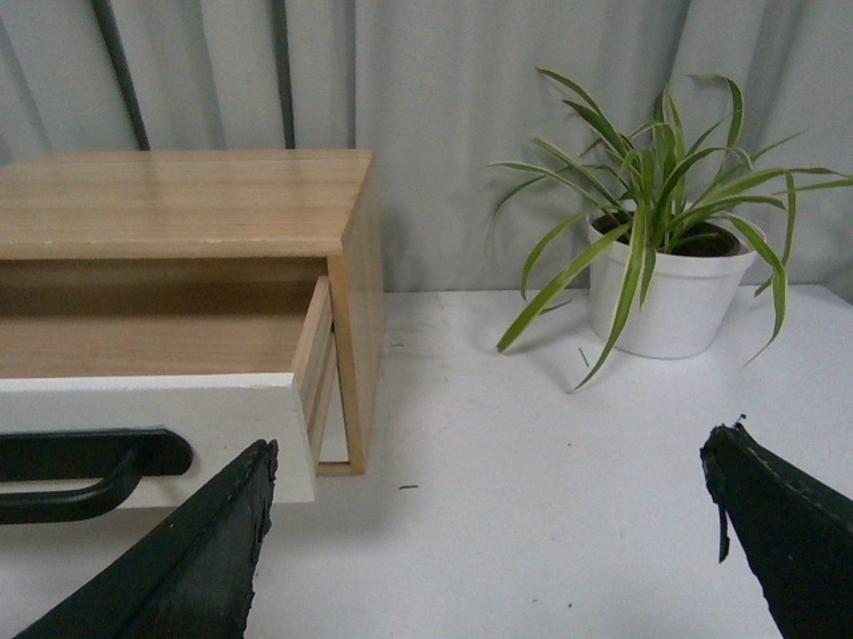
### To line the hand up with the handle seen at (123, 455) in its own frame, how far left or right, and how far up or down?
left: 5.4 in, down: 3.6 in

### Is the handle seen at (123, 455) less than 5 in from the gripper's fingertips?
no

